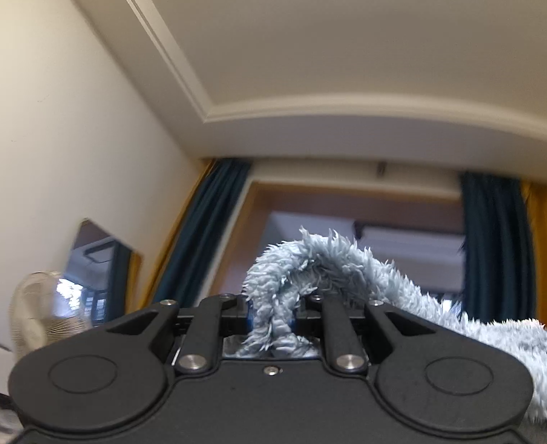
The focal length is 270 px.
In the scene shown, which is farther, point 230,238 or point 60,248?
point 230,238

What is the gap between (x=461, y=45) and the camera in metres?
0.728

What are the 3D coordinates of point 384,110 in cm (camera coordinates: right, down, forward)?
(55.4, -55.7, 117.8)

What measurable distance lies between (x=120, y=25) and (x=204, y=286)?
1.675 metres

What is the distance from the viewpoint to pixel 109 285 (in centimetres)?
142.0

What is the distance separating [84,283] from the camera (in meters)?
1.260

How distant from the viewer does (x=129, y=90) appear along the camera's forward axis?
139.5cm

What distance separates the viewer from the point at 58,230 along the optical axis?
110.6 centimetres

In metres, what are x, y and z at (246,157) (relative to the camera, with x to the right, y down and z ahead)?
(-0.194, -0.470, 1.910)

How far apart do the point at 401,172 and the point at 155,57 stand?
163.7cm

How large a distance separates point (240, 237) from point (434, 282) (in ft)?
7.054

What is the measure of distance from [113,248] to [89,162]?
541mm

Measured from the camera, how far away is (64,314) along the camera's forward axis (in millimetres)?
629

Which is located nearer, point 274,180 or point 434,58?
point 434,58

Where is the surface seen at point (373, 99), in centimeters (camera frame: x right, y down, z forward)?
(51.8, -63.3, 122.4)

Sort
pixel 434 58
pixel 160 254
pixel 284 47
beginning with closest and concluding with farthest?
1. pixel 434 58
2. pixel 284 47
3. pixel 160 254

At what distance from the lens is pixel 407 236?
87.57 inches

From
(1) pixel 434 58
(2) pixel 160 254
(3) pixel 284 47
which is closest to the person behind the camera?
(1) pixel 434 58

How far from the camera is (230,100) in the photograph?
1.584m

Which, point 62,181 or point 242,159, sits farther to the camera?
point 242,159

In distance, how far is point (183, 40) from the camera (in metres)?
1.198

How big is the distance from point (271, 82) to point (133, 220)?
1.200 m

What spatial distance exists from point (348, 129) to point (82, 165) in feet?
4.929
